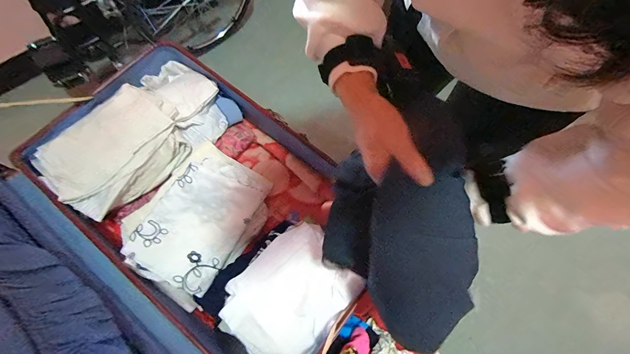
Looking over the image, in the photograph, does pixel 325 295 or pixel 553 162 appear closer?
pixel 553 162

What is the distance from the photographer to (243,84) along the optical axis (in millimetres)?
1684

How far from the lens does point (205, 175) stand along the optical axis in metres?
0.615

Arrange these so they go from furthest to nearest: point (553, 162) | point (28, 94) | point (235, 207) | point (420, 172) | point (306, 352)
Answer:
1. point (28, 94)
2. point (235, 207)
3. point (306, 352)
4. point (553, 162)
5. point (420, 172)

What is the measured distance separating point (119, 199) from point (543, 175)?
2.440ft

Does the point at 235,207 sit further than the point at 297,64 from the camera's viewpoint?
No

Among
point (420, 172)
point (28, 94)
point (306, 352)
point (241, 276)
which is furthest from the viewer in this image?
point (28, 94)

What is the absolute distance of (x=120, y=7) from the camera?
1106mm

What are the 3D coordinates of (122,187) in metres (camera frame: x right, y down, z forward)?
(-0.410, 0.023, 0.612)

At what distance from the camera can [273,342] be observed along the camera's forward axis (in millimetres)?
506

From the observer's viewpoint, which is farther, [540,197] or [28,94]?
[28,94]

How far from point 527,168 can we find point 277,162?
54.7 centimetres

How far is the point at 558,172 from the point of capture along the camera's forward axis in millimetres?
306

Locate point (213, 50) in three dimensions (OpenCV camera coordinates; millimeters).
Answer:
(-515, -644, 1457)

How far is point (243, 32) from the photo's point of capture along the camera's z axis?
4.991ft

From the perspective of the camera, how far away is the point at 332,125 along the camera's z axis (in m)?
1.468

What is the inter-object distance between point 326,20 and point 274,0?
1.542 m

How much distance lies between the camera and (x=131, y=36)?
1187 millimetres

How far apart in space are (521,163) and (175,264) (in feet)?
2.014

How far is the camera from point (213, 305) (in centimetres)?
64.6

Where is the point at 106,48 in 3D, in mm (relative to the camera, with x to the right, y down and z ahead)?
(-885, -548, 1220)

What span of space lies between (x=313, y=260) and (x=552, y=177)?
409 mm

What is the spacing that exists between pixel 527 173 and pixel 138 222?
68.3cm
